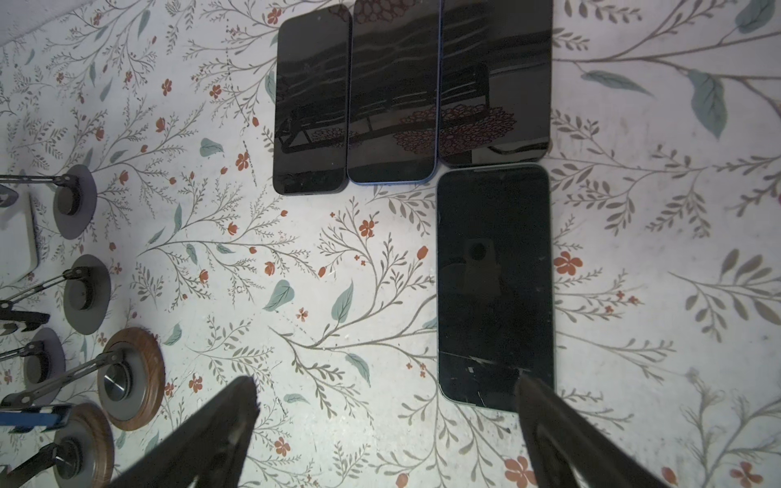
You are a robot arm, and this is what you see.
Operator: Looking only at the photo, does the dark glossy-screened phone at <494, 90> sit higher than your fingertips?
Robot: Yes.
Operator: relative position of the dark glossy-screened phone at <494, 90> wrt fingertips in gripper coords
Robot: 7.3 centimeters right, 8.9 centimeters up and 15.1 centimeters forward.
